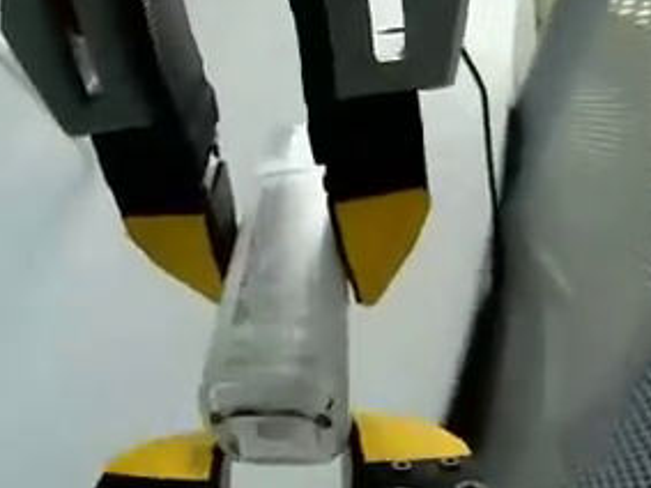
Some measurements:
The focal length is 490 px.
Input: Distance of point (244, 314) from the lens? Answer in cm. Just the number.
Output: 9.7
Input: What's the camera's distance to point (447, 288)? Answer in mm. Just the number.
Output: 262
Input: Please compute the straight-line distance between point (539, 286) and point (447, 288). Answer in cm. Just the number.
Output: 5.1
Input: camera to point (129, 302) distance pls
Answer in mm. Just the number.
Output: 327
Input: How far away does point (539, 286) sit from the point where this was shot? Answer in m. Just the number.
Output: 0.240
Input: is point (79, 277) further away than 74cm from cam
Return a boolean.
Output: False
